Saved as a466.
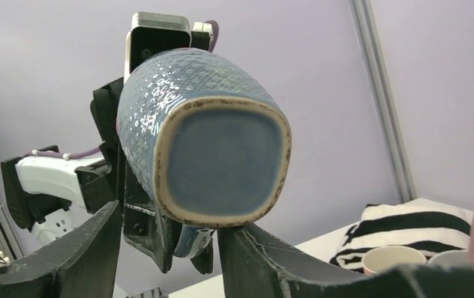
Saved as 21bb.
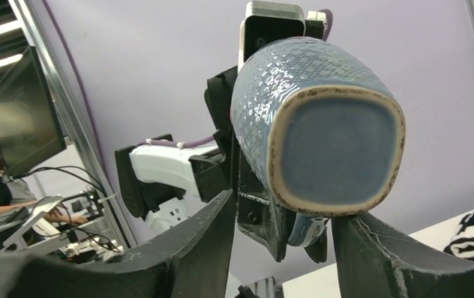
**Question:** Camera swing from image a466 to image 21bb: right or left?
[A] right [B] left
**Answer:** B

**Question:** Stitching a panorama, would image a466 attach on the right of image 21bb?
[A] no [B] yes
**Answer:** B

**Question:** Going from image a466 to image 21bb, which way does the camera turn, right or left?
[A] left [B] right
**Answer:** A

